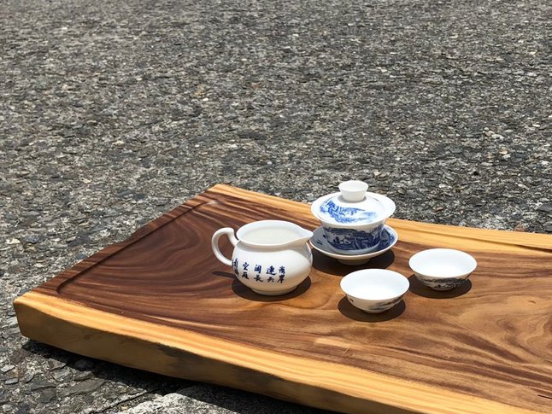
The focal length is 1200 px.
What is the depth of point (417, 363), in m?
1.211
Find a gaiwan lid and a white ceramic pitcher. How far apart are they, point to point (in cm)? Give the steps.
Gaiwan lid: at (352, 206), depth ≈ 132.4 cm
White ceramic pitcher: at (267, 255), depth ≈ 129.3 cm
Offset in the image plane ≈ 10.8 cm
Depth offset = 132.4 − 129.3 = 3.1 cm
Distance = √(offset in the image plane² + depth offset²) = √(10.8² + 3.1²) = 11.2 cm
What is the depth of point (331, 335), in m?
1.253
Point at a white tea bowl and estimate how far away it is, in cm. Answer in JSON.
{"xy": [374, 288], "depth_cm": 129.7}
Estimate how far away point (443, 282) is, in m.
1.302
